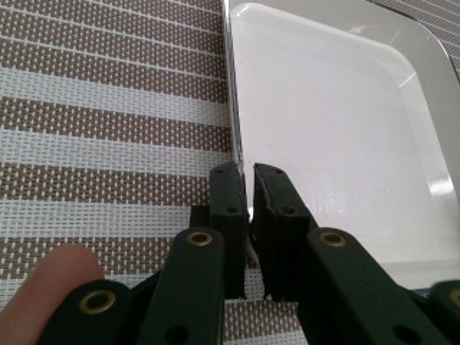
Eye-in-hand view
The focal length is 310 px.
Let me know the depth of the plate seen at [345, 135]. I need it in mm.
It's about 161 mm away.
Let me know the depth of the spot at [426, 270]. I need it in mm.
It's about 149 mm away.
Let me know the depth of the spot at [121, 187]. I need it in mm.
It's about 106 mm away.
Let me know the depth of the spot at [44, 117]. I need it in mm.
It's about 102 mm away.
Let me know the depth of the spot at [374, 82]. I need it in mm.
It's about 186 mm away.
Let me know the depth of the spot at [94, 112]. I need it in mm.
It's about 110 mm away.
